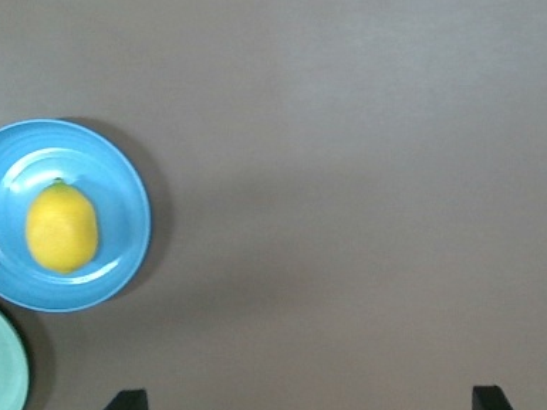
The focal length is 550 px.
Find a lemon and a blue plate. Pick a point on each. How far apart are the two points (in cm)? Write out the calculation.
Lemon: at (61, 226), depth ≈ 51.1 cm
Blue plate: at (118, 186), depth ≈ 55.4 cm
Gap across the image ≈ 5.2 cm
Depth gap = 55.4 - 51.1 = 4.3 cm
Total distance = √(gap across the image² + depth gap²) = √(5.2² + 4.3²) = 6.7 cm
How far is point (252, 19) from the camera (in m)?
0.548
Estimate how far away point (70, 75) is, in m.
0.550
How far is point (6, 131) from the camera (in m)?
0.530
